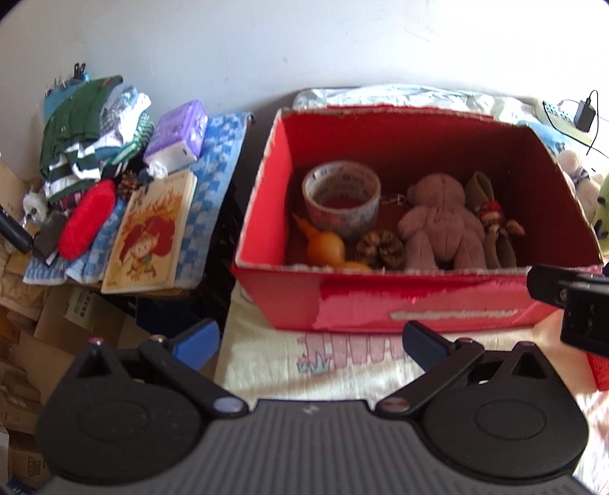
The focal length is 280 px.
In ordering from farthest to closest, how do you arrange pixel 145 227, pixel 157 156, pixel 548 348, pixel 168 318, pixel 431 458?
pixel 168 318, pixel 157 156, pixel 145 227, pixel 548 348, pixel 431 458

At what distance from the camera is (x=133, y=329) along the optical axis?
1117 millimetres

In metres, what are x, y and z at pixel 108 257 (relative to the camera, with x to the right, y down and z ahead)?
(-0.344, 0.007, 0.381)

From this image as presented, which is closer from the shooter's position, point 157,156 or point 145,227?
point 145,227

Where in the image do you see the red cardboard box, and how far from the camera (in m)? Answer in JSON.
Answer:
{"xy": [419, 301], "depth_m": 0.185}

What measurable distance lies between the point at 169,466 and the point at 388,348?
9.74 inches

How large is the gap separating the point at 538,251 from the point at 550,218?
41 mm

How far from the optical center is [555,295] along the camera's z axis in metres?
0.090

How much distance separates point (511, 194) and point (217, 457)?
0.387m

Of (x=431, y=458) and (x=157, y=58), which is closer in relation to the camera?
(x=431, y=458)

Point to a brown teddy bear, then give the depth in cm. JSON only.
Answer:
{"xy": [438, 225], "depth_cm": 27.6}

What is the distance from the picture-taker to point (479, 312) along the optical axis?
200mm

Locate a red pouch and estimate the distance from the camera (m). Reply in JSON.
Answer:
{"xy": [86, 221], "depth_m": 0.375}

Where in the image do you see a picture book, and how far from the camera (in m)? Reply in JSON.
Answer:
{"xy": [152, 232], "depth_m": 0.373}

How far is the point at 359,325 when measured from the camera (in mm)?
243

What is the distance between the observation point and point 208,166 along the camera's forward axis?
45.6 centimetres

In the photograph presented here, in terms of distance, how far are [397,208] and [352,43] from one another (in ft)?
1.293

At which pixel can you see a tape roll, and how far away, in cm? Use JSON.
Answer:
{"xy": [341, 200], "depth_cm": 35.6}

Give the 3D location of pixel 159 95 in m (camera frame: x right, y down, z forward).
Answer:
(-0.405, -0.412, 0.572)

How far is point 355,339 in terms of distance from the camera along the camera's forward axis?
0.266 metres

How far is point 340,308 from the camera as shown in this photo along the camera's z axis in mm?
210

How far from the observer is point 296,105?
51.9 cm
